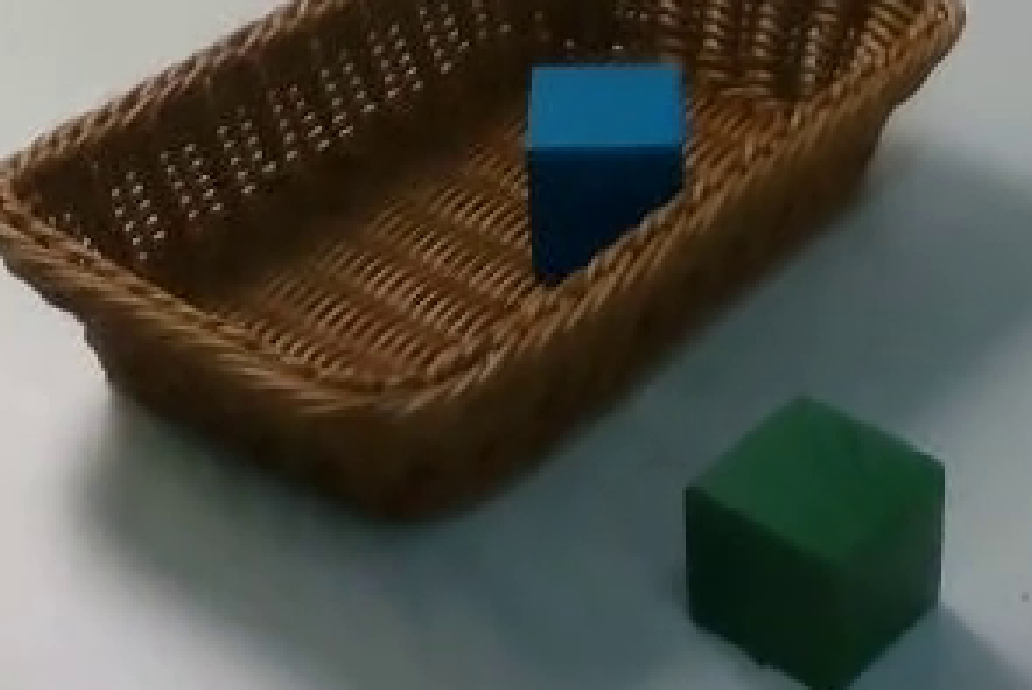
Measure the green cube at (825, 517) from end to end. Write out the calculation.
Physical span ≈ 6.9 cm
Endpoints: (752, 657), (873, 428)
Span in pixels = √((873 - 752)² + (657 - 428)²) = 259 px
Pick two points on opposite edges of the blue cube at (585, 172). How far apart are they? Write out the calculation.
Physical span ≈ 4.7 cm
Endpoints: (530, 175), (681, 168)
Span in pixels = √((681 - 530)² + (175 - 168)²) = 151 px
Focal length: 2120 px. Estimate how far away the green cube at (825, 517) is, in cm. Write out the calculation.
Distance = focal length · physical span / span in pixels = 2120 · 6.9 / 259 = 56.5 cm
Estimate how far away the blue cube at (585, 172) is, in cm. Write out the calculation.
Distance = focal length · physical span / span in pixels = 2120 · 4.7 / 151 = 66.0 cm
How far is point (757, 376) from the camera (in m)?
0.672
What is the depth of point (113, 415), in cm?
67.1
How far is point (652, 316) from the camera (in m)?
0.646
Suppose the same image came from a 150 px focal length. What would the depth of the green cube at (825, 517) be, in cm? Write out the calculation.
Distance = focal length · physical span / span in pixels = 150 · 6.9 / 259 = 4.0 cm
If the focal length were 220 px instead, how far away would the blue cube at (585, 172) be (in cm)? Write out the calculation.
Distance = focal length · physical span / span in pixels = 220 · 4.7 / 151 = 6.8 cm
